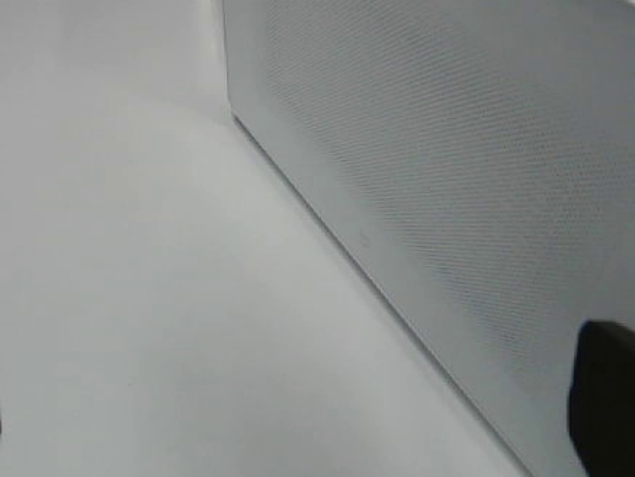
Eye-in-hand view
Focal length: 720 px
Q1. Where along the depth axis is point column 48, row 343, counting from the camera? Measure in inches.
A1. About 15.8 inches.

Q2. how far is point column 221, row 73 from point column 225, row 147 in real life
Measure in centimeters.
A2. About 8.6 centimeters.

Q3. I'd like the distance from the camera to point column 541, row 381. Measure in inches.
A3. About 12.3 inches.

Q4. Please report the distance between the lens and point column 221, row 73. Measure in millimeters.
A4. About 559 millimeters.

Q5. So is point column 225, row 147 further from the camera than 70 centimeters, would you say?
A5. No.

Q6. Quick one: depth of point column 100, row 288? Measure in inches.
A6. About 16.8 inches.

